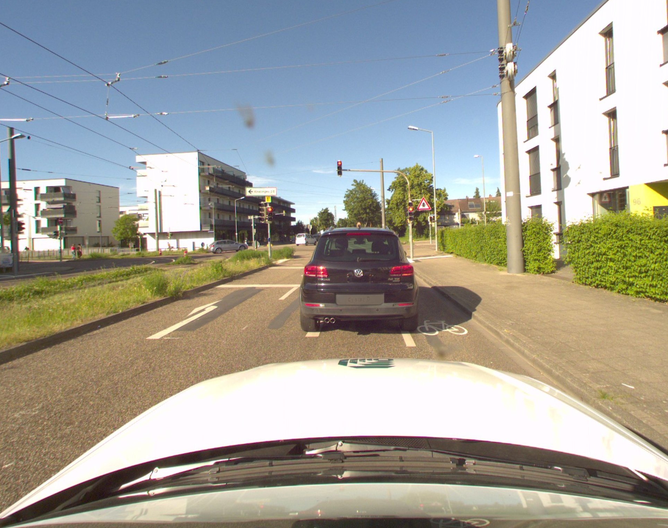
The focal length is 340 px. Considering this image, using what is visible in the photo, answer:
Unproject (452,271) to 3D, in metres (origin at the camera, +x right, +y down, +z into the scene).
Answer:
(4.25, 0.25, 11.81)

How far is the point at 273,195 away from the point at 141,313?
44.4ft

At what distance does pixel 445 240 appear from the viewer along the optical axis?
67.5 feet

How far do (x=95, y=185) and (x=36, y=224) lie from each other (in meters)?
11.3

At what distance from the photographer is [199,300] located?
8.38 m

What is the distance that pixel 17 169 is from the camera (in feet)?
84.1

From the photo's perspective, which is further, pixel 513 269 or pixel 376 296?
pixel 513 269

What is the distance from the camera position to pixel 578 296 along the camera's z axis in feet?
21.4

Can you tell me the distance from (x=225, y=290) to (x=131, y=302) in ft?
8.38

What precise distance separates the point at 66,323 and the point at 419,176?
47592 millimetres

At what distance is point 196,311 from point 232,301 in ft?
3.41

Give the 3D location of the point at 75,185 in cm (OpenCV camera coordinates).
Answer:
(-4657, -1429, 6416)

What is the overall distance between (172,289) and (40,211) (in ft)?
234

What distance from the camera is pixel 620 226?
249 inches

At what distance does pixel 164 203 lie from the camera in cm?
5891

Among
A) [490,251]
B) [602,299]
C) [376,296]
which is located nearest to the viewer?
[376,296]

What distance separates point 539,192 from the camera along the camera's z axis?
1576cm

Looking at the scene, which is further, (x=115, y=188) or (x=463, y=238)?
(x=115, y=188)

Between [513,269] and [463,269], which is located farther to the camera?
[463,269]

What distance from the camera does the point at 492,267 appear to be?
12196 millimetres

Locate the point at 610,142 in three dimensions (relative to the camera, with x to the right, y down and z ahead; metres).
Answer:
(9.78, -4.19, 10.81)

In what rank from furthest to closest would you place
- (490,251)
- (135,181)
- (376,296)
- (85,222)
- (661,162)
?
(85,222) > (135,181) > (490,251) > (661,162) > (376,296)

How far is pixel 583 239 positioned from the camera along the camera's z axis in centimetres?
730
